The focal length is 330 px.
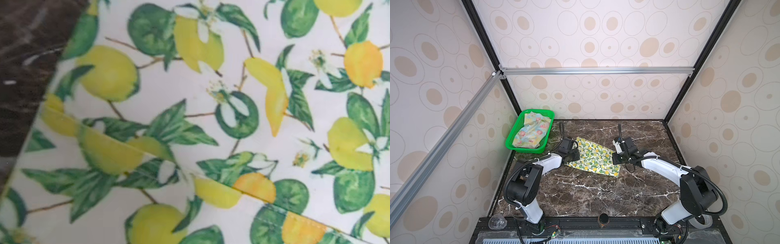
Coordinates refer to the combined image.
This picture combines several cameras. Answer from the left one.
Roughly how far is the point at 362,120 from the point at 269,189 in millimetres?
58

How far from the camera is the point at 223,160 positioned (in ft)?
0.449

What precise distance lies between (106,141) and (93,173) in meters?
0.011

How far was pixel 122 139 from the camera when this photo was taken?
0.129 meters

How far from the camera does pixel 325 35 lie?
152mm

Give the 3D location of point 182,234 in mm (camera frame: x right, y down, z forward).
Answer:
(-4, 41, 132)

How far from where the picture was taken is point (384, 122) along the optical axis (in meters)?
0.155

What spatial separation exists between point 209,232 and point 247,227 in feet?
0.052

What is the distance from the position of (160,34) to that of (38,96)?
0.162 feet

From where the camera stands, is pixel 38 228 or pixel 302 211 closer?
pixel 38 228

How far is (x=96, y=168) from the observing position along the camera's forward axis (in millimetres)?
127

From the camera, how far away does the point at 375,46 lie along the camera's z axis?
0.159m

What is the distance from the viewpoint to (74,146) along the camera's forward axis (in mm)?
126

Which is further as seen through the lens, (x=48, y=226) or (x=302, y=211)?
(x=302, y=211)

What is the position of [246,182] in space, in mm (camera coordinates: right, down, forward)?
(22, 24, 139)

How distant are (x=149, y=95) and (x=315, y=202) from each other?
8.5 centimetres

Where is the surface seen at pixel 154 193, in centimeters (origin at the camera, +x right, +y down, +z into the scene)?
(-1.5, 2.5, 13.0)

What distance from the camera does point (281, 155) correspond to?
142 millimetres

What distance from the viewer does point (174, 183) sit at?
0.433 feet

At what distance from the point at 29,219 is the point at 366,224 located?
0.139m

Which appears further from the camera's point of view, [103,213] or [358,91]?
[358,91]
